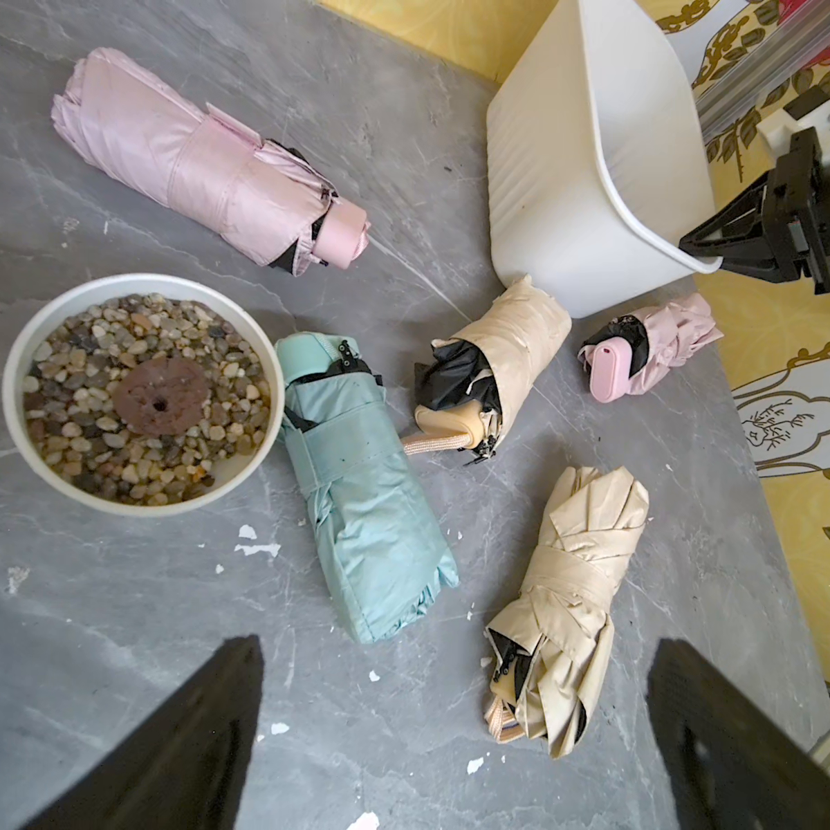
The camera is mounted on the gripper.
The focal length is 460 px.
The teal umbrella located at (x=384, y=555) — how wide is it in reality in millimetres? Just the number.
59
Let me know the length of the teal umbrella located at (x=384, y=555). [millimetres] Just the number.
157
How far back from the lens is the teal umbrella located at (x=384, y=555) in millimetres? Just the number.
244
